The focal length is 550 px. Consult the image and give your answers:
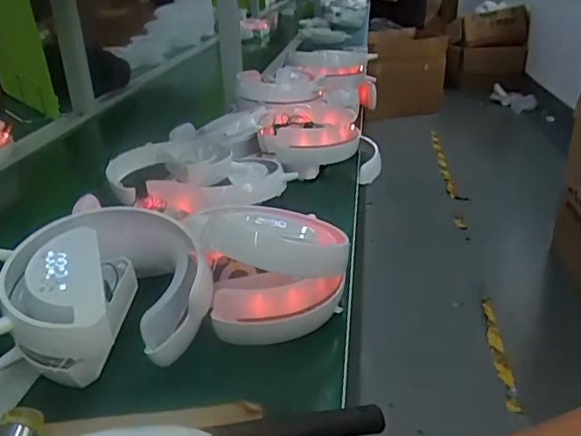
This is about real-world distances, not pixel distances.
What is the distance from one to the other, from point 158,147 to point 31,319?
44.1cm

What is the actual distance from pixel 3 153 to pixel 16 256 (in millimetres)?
649

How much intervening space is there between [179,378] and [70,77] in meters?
0.977

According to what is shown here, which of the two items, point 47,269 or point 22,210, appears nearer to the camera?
point 47,269

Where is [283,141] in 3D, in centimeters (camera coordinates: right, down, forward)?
(-1.1, -11.2, 81.2)

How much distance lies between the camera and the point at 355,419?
381mm

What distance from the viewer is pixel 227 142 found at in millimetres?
820

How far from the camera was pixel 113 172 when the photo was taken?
2.386 ft

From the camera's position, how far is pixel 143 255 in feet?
1.723

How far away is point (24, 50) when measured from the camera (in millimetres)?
1184

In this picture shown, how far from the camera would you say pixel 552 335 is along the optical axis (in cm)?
151.6

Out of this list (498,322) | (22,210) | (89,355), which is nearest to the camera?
(89,355)

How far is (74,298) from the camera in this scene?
1.382 ft

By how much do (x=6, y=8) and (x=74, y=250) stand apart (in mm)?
945

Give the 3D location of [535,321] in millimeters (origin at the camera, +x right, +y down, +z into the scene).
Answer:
(700, 296, 1561)

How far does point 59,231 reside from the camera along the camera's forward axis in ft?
1.599

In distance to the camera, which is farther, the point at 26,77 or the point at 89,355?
the point at 26,77

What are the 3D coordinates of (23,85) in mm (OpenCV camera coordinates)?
(-603, -299, 1265)

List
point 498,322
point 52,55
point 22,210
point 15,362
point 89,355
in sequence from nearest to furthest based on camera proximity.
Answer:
point 89,355, point 15,362, point 22,210, point 52,55, point 498,322

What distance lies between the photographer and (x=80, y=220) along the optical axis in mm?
498

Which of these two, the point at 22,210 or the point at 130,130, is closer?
the point at 22,210

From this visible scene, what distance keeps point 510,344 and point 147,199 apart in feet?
3.958

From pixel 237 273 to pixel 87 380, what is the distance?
6.15 inches
